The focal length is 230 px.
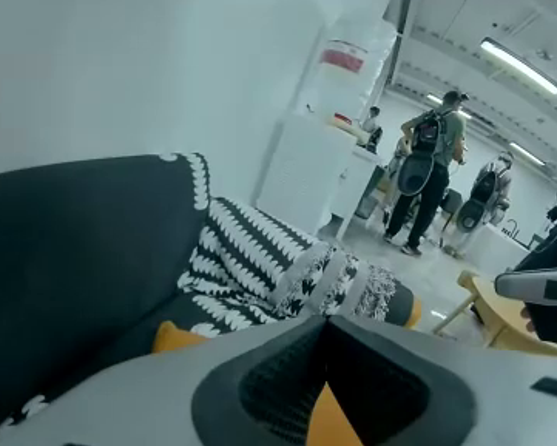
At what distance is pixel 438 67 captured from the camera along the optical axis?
3019 millimetres

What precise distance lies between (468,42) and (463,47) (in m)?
0.178

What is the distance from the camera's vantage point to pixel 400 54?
3193 millimetres

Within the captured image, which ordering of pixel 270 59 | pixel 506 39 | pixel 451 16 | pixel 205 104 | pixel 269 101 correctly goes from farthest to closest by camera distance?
pixel 451 16
pixel 506 39
pixel 269 101
pixel 270 59
pixel 205 104

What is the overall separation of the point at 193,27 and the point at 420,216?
2304mm

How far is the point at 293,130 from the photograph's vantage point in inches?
33.92

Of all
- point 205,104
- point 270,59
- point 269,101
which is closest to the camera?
point 205,104

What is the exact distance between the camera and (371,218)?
281.2cm

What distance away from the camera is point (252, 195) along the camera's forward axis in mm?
999

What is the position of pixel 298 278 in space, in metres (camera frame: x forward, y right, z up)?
(0.507, 0.042, -0.122)

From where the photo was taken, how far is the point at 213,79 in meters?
0.493

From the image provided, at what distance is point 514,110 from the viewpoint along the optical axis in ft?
8.582

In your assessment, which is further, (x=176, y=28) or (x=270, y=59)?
(x=270, y=59)

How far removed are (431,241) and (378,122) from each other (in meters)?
2.899

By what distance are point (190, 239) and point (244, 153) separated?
39.1 cm

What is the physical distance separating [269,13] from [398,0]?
278.4 cm

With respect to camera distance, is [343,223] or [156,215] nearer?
[156,215]

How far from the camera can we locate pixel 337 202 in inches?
76.43

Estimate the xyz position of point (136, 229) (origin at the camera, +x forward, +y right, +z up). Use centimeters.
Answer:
(40.5, -25.7, -1.5)

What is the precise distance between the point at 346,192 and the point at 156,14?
1.785 metres

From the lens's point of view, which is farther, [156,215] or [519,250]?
[519,250]

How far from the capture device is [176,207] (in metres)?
0.488

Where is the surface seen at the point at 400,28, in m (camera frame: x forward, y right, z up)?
(2.448, 1.701, 2.904)
